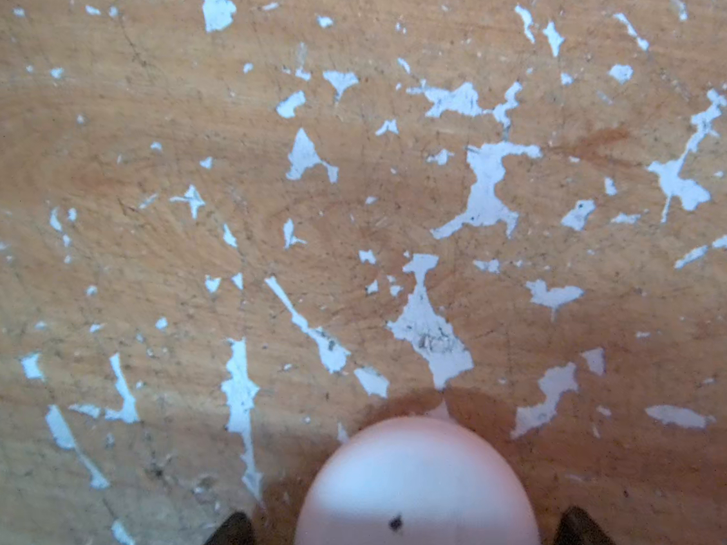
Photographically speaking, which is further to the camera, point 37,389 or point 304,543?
point 37,389

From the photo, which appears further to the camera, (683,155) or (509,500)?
(683,155)

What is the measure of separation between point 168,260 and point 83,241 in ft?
0.076

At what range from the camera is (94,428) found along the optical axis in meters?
0.110

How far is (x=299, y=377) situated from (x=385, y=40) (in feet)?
0.305

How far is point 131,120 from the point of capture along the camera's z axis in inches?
5.08

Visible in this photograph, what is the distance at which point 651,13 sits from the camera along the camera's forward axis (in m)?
0.124

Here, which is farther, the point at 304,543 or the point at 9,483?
the point at 9,483

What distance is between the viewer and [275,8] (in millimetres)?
134

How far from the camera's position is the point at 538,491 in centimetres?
9.8

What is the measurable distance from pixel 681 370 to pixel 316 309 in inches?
3.69

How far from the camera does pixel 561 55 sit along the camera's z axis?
12.3cm

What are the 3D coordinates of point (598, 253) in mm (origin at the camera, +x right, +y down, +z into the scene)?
(63, -5, 109)

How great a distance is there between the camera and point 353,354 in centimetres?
10.9

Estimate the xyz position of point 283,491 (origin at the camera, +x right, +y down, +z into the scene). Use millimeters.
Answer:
(-18, 48, 103)

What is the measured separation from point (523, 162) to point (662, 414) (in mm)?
71

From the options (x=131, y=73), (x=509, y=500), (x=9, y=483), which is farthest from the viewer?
(x=131, y=73)

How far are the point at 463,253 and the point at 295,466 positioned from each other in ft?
0.212

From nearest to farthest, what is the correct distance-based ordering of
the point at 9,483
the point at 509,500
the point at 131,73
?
the point at 509,500
the point at 9,483
the point at 131,73

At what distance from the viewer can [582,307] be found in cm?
10.6

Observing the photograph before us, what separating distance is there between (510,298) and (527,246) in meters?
0.014

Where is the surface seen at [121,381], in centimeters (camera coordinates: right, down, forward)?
(-5.8, 2.5, 11.3)

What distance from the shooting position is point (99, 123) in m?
0.129
